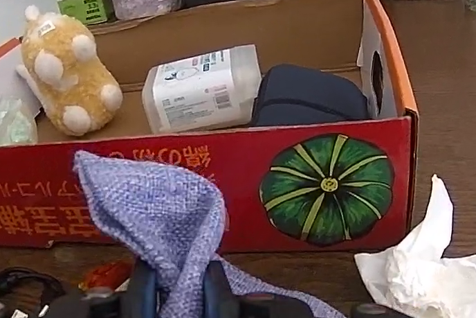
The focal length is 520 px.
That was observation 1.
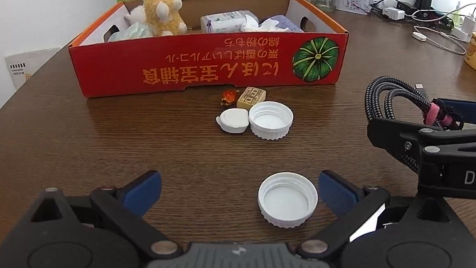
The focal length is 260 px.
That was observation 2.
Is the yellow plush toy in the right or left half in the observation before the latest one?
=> left
